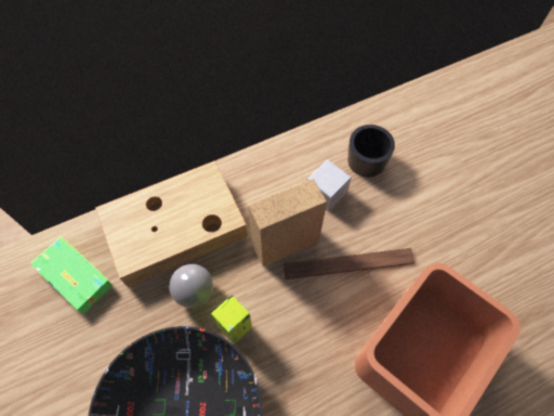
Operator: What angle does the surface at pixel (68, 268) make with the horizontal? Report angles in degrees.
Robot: 0 deg
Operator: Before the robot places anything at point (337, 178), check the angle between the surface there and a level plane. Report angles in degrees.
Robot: 0 deg
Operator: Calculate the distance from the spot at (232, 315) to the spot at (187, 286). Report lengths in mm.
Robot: 52 mm
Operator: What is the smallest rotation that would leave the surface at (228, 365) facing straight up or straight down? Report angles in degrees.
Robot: 47 deg
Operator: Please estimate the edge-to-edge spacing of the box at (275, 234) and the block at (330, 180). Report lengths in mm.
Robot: 23 mm
